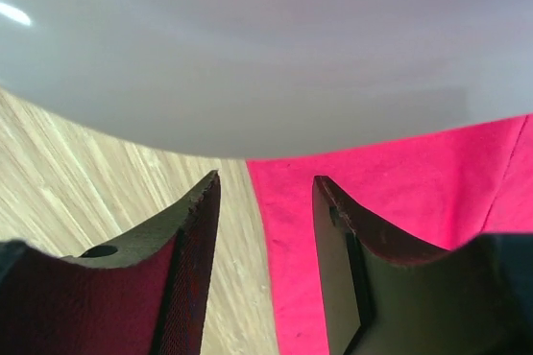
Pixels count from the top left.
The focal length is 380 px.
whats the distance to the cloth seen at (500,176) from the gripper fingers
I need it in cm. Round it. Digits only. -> 17
